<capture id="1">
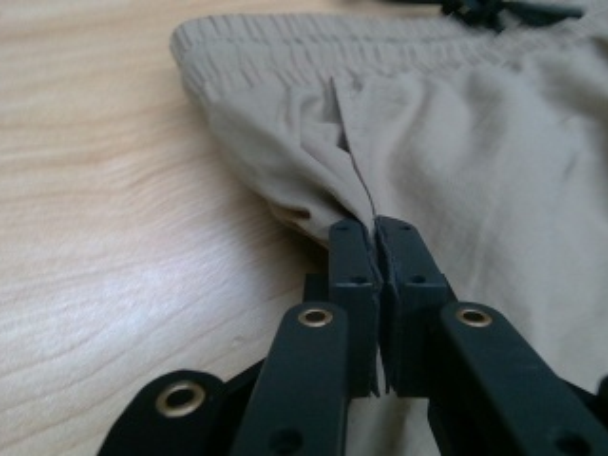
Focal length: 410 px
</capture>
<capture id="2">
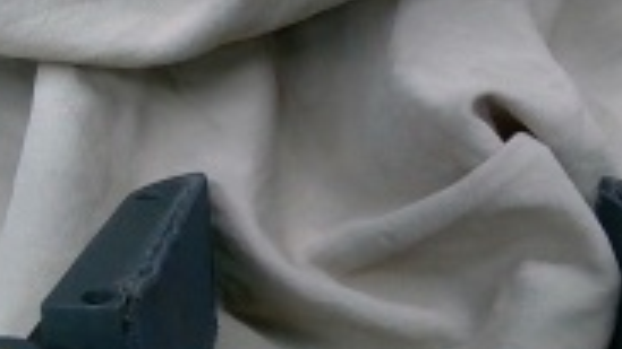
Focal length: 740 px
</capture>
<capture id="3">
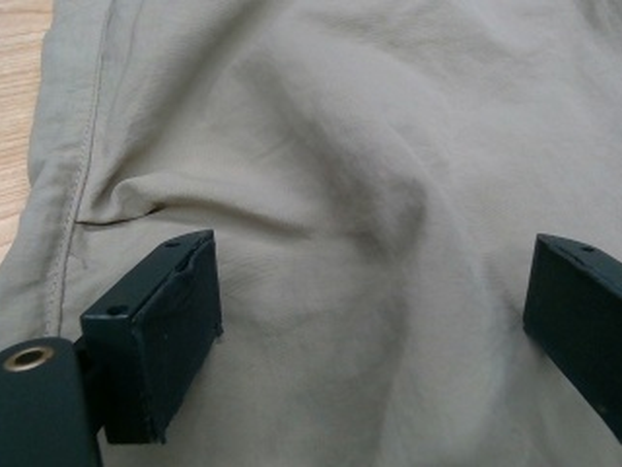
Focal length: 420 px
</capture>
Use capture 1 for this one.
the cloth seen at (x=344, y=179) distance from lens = 13.3 cm
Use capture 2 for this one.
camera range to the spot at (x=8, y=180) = 10.9 cm
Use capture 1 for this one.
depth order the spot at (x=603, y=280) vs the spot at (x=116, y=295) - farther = the spot at (x=603, y=280)
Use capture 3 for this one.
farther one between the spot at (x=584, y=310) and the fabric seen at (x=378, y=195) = the fabric seen at (x=378, y=195)
